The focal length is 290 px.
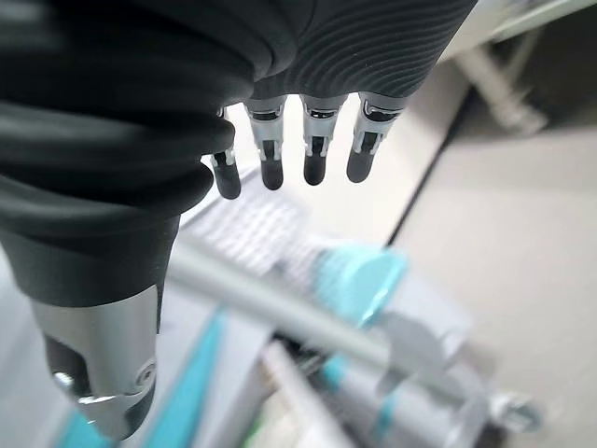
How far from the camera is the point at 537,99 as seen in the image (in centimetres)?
99.7

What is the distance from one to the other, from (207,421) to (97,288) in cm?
35.7

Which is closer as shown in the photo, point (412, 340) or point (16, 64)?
point (16, 64)

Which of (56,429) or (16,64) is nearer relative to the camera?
(16,64)

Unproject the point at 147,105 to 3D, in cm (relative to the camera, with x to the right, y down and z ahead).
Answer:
(-2.3, -1.9, 4.5)

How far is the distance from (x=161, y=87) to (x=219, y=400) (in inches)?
14.82

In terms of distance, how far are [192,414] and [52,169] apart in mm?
367

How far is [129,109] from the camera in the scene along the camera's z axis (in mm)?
44

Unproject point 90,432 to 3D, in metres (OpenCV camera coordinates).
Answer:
(-0.205, 0.207, 0.289)

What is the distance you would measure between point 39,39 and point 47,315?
1.90 inches

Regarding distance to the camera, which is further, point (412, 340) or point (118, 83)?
point (412, 340)

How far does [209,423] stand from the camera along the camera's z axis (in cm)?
33.6

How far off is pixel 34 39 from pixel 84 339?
5.4cm

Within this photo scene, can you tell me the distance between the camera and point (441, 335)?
54.4cm

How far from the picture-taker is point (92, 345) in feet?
0.201

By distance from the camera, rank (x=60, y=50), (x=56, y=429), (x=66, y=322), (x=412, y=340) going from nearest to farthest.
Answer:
(x=60, y=50) → (x=66, y=322) → (x=56, y=429) → (x=412, y=340)

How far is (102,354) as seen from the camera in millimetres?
63

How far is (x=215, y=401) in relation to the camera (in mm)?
336

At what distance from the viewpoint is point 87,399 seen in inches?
2.70

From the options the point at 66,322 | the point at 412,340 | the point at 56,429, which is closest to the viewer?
the point at 66,322

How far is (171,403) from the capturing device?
0.315 meters

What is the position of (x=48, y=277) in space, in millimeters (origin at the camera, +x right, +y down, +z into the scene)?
(-44, 9, 51)
